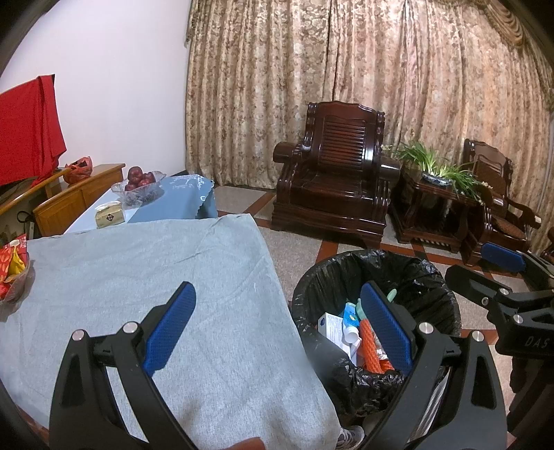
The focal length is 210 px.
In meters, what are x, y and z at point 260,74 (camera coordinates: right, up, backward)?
(-0.198, 1.607, -1.818)

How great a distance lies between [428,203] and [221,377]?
2230mm

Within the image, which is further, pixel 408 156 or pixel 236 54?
pixel 236 54

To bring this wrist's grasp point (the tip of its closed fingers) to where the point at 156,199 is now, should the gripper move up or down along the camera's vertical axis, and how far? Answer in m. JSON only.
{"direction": "up", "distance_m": 0.154}

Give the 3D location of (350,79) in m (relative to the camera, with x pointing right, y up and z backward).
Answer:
(0.653, 1.353, -1.532)

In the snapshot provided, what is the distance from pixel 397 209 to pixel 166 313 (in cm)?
192.7

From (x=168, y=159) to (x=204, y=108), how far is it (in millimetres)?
742

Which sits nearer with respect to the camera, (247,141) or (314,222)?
(314,222)

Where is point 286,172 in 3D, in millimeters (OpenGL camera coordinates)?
(50, 378, -1450)

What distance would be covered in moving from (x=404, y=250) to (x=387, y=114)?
125.0 centimetres

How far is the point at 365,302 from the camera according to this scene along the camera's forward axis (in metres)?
0.102

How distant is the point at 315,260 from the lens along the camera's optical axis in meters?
1.292

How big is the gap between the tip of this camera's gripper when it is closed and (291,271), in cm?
109.0

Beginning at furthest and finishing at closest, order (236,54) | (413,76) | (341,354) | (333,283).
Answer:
(236,54) > (413,76) > (333,283) > (341,354)

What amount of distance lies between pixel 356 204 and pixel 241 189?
1427mm

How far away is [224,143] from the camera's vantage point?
89.12 inches

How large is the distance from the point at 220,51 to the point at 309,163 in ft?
5.627

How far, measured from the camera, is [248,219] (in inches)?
25.25

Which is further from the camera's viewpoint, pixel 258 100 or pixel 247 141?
pixel 247 141

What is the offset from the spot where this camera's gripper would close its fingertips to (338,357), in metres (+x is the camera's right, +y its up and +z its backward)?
(0.079, -0.138, -0.107)

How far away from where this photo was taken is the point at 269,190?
2.331 m

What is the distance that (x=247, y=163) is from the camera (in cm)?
231.6

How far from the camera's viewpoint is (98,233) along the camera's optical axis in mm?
526

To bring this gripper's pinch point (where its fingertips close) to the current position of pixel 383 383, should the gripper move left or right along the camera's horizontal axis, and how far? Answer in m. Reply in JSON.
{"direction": "right", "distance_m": 0.131}

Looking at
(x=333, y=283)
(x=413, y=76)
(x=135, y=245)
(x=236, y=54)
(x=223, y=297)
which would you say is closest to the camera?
(x=223, y=297)

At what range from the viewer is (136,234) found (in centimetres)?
54.8

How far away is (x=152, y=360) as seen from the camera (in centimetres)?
5.2
